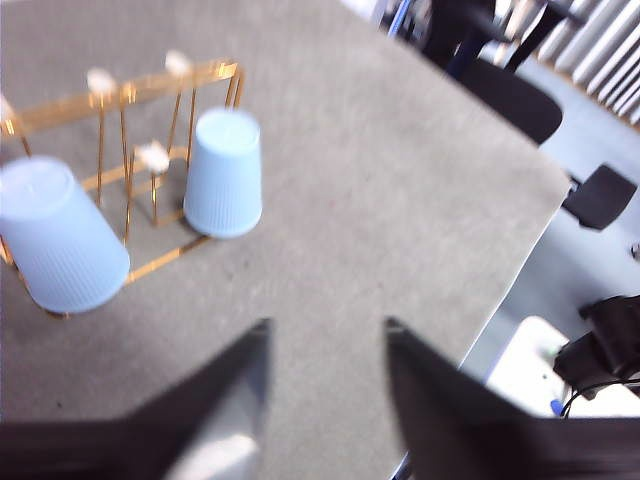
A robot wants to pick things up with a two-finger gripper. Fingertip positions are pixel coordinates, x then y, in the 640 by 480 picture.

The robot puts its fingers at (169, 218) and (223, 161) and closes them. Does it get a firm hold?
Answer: No

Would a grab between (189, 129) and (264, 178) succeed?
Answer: Yes

